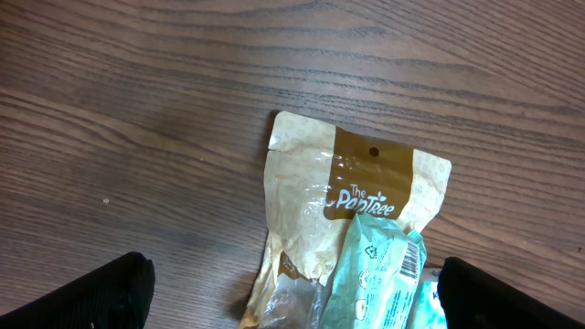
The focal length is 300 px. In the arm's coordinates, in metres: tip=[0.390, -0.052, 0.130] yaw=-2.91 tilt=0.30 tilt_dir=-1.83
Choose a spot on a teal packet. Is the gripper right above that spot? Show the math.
Teal packet: at (382, 259)
Spot straight below the gripper: (268, 185)
Gap right in the picture ≈ 0.075 m
Gap up in the picture ≈ -0.049 m
Picture right, in the arm's axes = (cos(yaw), sin(yaw)) = (cos(-2.91), sin(-2.91)) = (-0.973, -0.230)
Picture up, in the arm's axes = (-sin(yaw), cos(yaw)) = (0.230, -0.973)
Move = gap right · picture right + gap up · picture up = 0.075 · (-0.973, -0.230) + (-0.049) · (0.230, -0.973) = (-0.084, 0.030) m
Goal = tip + move = (0.390, -0.052) + (-0.084, 0.030) = (0.306, -0.022) m
Distance to move = √((-0.084)² + 0.030²) = 0.089 m
Lined up (within 0.02 m)? 0.089 ≥ 0.02, so no
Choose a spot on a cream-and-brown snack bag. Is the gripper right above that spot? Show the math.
Cream-and-brown snack bag: at (340, 174)
Spot straight below the gripper: (268, 185)
Gap right in the picture ≈ 0.048 m
Gap up in the picture ≈ 0.007 m
Picture right, in the arm's axes = (cos(yaw), sin(yaw)) = (cos(-2.91), sin(-2.91)) = (-0.973, -0.230)
Picture up, in the arm's axes = (-sin(yaw), cos(yaw)) = (0.230, -0.973)
Move = gap right · picture right + gap up · picture up = 0.048 · (-0.973, -0.230) + 0.007 · (0.230, -0.973) = (-0.045, -0.018) m
Goal = tip + move = (0.390, -0.052) + (-0.045, -0.018) = (0.345, -0.070) m
Distance to move = √((-0.045)² + (-0.018)²) = 0.048 m
Lined up (within 0.02 m)? 0.048 ≥ 0.02, so no
